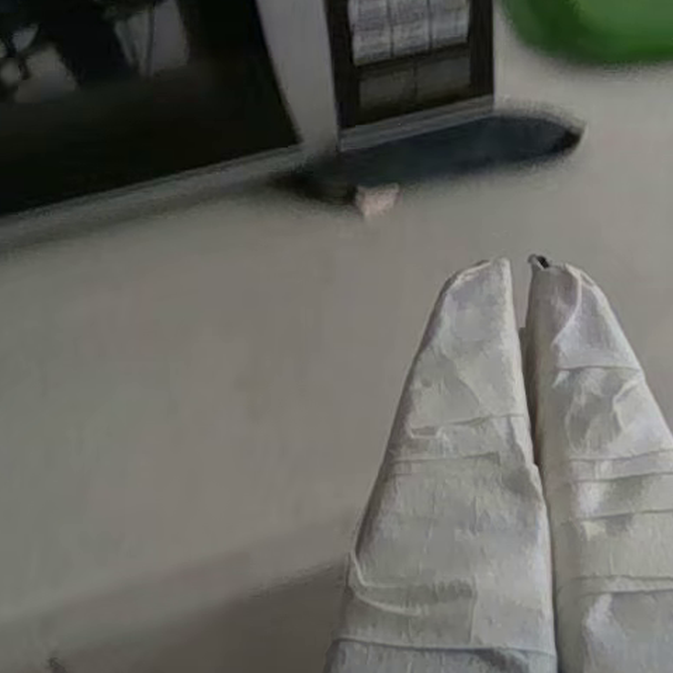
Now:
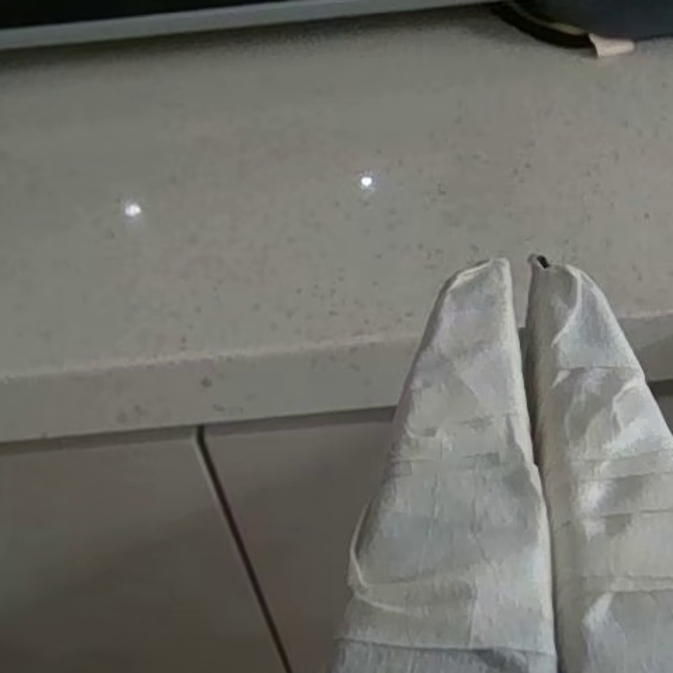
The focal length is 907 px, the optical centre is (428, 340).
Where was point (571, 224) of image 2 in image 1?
[362, 392]
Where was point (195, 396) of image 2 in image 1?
[38, 639]
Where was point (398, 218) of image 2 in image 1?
[203, 414]
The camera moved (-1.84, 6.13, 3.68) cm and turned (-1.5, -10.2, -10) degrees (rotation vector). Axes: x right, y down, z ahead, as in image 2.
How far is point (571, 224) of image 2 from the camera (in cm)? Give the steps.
In image 1: (362, 392)
Lens distortion: small
With the camera's turn undone = (362, 392) rotated by (1.5, 10.2, 10) degrees = (517, 370)
Disparity in y = 370 - 224 = 146 px
Pixels from centre = 370 - 340 = 30 px
Depth = (focal length × move down - pixels from centre × move ahead) / disparity = (907 × 6.13 - 30 × 3.68) / 146 = (5559.91 - 110.4) / 146 = 5449.51 / 146 = 37.3 cm
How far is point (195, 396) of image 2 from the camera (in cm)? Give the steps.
In image 1: (38, 639)
Lens distortion: small
With the camera's turn undone = (38, 639) rotated by (1.5, 10.2, 10) degrees = (179, 542)
Disparity in y = 542 - 396 = 146 px
Pixels from centre = 542 - 340 = 202 px
Depth = (focal length × move down - pixels from centre × move ahead) / disparity = (907 × 6.13 - 202 × 3.68) / 146 = (5559.91 - 743.36) / 146 = 4816.55 / 146 = 33.0 cm
